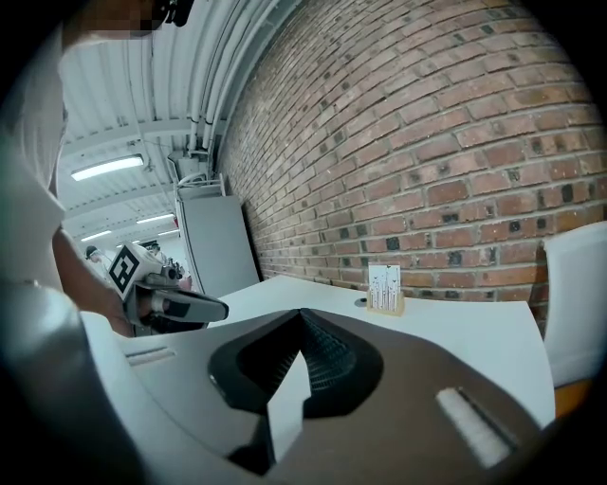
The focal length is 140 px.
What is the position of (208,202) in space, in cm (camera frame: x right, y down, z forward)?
(-82.2, -34.1, 110.8)

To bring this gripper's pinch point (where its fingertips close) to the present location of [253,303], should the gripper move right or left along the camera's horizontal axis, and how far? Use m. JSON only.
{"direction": "left", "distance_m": 0.226}

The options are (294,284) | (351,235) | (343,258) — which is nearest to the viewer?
(351,235)

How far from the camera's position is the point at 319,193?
0.602 metres

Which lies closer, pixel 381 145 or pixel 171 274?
pixel 171 274

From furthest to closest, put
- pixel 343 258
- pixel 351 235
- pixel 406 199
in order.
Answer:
pixel 343 258 → pixel 351 235 → pixel 406 199

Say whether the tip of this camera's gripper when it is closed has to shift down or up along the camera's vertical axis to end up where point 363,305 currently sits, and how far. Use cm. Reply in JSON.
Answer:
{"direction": "down", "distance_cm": 15.9}

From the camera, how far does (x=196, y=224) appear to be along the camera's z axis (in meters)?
1.035

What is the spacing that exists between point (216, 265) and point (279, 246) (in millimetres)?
602

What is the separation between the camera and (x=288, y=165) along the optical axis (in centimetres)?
71.3

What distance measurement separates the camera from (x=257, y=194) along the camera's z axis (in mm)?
1091

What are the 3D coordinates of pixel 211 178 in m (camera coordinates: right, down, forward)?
(-1.803, -1.246, 2.443)

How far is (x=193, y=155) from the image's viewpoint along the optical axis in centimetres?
178.7

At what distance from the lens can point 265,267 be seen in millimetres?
1328

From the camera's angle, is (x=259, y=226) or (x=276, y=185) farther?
(x=259, y=226)

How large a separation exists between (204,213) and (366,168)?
48.87 inches

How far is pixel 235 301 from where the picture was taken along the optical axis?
71.4 cm

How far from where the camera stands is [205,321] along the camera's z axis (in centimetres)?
14.5

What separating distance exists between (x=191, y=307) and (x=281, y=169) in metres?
0.804

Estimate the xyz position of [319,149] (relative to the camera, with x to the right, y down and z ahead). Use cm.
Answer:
(7.4, -38.5, 53.7)

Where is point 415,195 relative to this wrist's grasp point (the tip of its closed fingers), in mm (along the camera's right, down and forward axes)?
(324, -179, 218)

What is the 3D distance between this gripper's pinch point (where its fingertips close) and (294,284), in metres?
0.715

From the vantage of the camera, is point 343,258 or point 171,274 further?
point 343,258

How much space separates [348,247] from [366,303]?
222 millimetres

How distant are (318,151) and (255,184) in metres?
0.704

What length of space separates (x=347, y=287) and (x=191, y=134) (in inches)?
90.54

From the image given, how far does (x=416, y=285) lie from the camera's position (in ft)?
1.203
